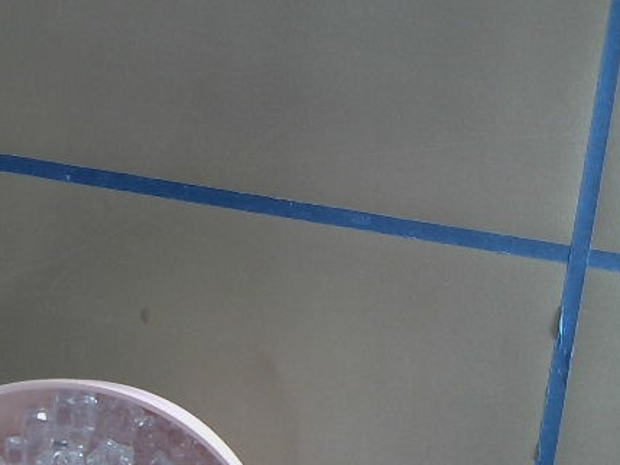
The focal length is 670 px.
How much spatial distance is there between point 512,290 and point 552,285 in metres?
0.023

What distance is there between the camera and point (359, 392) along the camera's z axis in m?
0.375

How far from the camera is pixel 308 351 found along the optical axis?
1.234 ft

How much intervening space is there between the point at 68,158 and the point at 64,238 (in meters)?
0.046

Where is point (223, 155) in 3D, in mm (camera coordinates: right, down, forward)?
(-49, -44, 378)

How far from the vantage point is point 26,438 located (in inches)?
13.14

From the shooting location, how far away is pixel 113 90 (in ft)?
1.244

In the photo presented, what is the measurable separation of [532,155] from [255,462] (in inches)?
9.14

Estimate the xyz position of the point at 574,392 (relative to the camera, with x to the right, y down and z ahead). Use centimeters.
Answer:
(14.7, 8.9, 37.5)

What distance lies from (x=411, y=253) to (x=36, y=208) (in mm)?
214

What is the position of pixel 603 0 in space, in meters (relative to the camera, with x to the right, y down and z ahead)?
(0.164, -0.130, 0.379)

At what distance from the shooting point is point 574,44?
378 millimetres

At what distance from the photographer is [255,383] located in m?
0.376

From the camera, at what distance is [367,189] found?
37.8 centimetres

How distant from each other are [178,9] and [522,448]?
314 millimetres

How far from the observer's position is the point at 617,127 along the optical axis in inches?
14.86

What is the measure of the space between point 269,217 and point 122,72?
118 millimetres

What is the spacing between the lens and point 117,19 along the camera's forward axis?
0.380 metres
